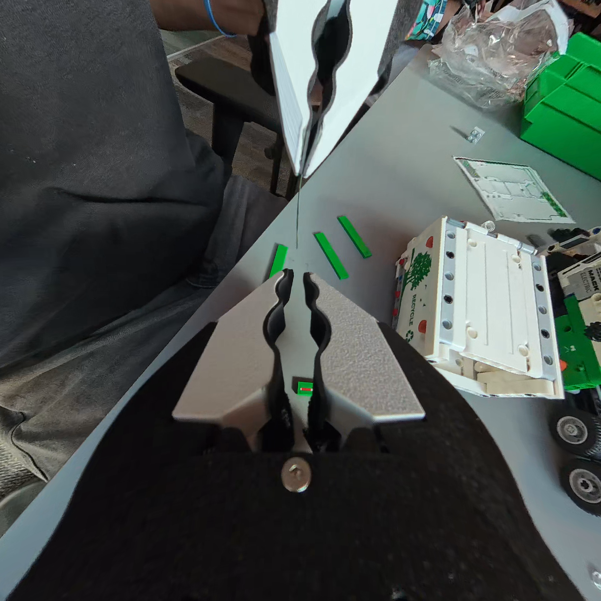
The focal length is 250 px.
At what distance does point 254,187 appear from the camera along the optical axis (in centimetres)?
43.5

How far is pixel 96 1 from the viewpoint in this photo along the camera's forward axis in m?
0.149

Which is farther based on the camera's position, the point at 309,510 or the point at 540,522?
the point at 540,522

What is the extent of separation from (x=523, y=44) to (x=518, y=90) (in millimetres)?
66

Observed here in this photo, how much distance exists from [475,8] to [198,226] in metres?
0.969

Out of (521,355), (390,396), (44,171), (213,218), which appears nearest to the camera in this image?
(390,396)

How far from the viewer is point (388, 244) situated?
0.241m

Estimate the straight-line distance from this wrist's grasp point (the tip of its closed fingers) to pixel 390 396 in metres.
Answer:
0.097

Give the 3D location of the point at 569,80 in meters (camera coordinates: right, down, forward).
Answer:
(0.377, -0.309, 0.354)

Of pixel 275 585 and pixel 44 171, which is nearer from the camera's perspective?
pixel 275 585

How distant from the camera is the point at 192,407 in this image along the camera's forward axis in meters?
0.066

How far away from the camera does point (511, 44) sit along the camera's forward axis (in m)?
0.432

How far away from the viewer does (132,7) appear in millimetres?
168

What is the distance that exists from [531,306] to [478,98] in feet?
1.583

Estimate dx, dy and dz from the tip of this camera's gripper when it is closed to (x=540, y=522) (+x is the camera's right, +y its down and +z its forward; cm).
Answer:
(15.1, 15.3, 0.5)

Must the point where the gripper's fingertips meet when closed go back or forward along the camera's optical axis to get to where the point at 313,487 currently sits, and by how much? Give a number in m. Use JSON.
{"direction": "back", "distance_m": 0.104}

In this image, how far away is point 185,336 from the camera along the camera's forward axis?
0.160m

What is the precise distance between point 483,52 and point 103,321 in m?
0.713

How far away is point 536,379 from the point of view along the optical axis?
14.3cm

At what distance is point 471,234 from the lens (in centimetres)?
16.9

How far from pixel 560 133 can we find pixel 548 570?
601 millimetres

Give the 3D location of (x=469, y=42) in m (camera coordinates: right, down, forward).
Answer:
(0.301, -0.459, 0.449)

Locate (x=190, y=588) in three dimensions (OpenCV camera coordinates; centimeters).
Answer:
(-1.6, 4.3, 3.7)

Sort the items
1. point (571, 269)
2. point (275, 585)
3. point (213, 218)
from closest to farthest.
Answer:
point (275, 585) < point (571, 269) < point (213, 218)

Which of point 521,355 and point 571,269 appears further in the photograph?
point 571,269

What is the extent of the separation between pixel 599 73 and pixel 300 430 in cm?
58.3

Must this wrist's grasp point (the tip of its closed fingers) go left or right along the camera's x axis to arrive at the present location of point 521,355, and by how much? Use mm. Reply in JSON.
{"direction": "right", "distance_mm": 126}
